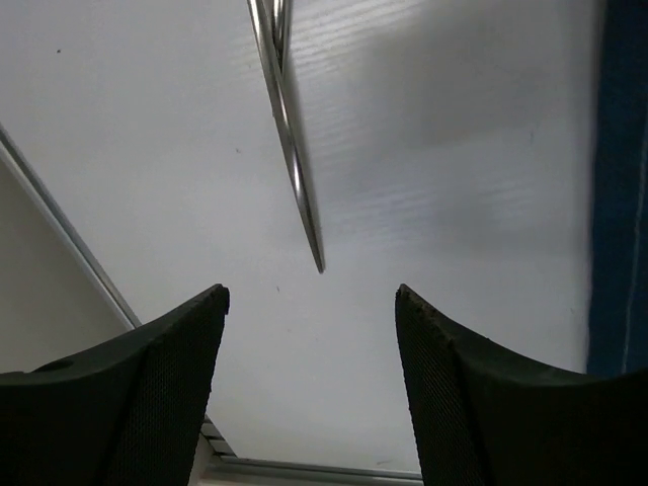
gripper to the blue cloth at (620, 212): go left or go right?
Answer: Right
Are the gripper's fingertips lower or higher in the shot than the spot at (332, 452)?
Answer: Higher
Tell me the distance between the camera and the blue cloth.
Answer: 175 millimetres
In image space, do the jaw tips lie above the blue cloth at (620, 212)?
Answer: No
